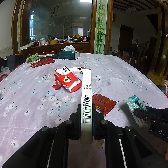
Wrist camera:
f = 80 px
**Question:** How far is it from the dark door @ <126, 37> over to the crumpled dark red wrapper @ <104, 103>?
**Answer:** 524.5 cm

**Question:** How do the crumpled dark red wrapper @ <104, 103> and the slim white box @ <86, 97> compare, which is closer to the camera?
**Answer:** The slim white box

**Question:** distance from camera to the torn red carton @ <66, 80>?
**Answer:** 24.4 cm

